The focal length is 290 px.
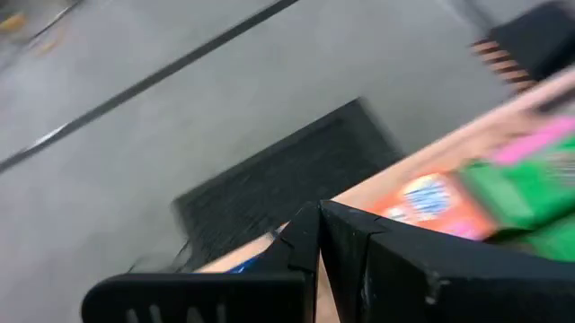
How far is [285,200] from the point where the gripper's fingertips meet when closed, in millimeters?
649

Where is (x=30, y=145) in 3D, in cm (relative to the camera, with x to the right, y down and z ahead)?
(-157.9, -11.3, 174.7)

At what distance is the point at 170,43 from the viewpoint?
70.05 inches

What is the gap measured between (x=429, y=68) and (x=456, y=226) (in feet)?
4.82

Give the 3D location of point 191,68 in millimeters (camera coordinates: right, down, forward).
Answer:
(-571, -557, 1683)

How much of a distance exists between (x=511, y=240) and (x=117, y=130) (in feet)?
6.17

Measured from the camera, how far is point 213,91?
1.60 metres

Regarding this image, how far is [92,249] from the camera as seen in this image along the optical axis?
1.47 metres

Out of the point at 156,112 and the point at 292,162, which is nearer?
the point at 292,162

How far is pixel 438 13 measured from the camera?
58.48 inches

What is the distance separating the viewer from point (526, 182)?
0.483 ft

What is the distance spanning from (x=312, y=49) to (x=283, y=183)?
41.14 inches

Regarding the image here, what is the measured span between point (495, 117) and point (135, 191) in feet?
5.16

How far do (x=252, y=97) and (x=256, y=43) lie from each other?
13.68 inches

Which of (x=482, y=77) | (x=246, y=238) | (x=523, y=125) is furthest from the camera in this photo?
(x=482, y=77)

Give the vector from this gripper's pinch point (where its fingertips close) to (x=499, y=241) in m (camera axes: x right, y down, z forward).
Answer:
(0.105, 0.024, 0.049)

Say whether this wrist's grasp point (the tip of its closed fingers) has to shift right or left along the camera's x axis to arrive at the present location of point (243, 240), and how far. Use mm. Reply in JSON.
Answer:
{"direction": "left", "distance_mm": 127}

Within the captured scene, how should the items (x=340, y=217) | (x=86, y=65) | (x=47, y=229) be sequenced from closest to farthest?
(x=340, y=217) → (x=47, y=229) → (x=86, y=65)

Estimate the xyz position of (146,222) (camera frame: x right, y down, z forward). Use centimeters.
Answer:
(-71.9, 29.0, 145.3)

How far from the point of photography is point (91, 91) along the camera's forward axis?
1785mm

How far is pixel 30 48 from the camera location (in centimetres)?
201.2

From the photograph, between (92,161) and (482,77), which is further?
(92,161)

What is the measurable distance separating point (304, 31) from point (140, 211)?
129.5 cm

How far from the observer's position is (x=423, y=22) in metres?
1.49

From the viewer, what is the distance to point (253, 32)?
1.67 metres

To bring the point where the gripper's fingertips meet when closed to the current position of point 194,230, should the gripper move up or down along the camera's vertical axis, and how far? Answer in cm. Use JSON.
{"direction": "down", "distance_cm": 15.6}

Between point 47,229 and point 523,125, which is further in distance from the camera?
point 47,229
